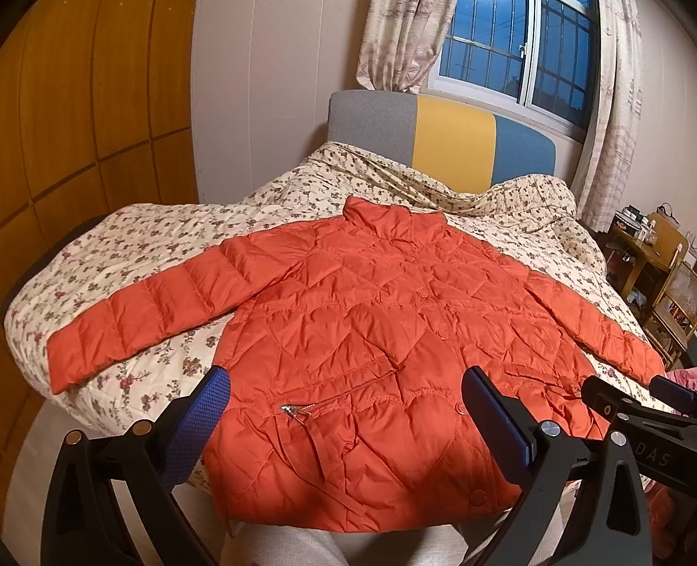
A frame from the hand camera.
* **nearer to lens (the jacket near (x=370, y=351) / the zipped pocket near (x=300, y=407)):** zipped pocket
* **pixel (x=140, y=174) observed depth (inches):** 43
* **measured depth of pixel (x=208, y=340) (inches):** 13
* **nearest pick (pixel (x=378, y=210), pixel (x=349, y=126)):** pixel (x=378, y=210)
* **measured depth of pixel (x=413, y=474) (inches):** 8
* **estimated depth of pixel (x=324, y=172) (inches):** 41
* **depth at pixel (x=454, y=163) (inches):** 44
* **real distance the zipped pocket near (x=300, y=407) to the jacket near (x=370, y=351) (inches):** 4
